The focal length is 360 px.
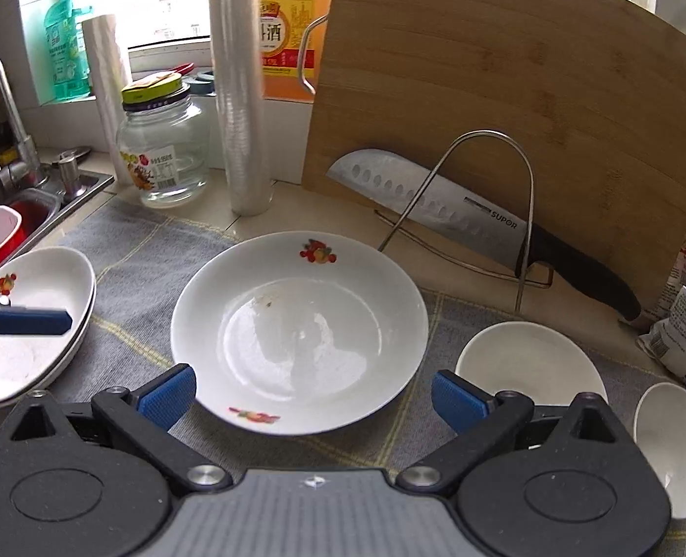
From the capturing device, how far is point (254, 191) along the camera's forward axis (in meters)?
0.378

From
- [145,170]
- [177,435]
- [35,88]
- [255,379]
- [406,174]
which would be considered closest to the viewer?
[177,435]

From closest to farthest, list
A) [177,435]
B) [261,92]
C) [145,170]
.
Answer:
[177,435], [261,92], [145,170]

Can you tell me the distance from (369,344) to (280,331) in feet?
0.227

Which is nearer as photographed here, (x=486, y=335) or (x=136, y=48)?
(x=486, y=335)

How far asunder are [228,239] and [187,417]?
0.189 meters

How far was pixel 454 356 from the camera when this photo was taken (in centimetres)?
27.1

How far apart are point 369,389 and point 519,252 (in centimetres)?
16.3

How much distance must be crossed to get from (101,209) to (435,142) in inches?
16.09

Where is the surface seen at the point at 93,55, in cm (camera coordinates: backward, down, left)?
(-31.4, -28.5, 30.5)

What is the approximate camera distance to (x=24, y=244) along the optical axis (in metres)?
0.334

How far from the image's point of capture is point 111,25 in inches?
11.67

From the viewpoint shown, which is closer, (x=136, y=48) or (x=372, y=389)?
(x=372, y=389)

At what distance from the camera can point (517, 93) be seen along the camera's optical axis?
0.769 feet

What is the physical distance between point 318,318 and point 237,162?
188mm

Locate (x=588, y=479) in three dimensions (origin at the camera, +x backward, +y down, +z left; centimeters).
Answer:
(-4.7, 3.5, -4.5)

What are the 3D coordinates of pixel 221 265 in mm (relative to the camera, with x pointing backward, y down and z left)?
(-290, -11, 100)

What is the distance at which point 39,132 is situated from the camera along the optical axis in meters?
0.570

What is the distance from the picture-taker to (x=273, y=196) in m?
0.425

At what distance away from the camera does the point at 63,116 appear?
0.516 m

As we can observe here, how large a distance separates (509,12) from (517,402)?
0.284 metres

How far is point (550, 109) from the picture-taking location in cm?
22.9

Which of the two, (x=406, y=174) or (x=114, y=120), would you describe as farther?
(x=114, y=120)
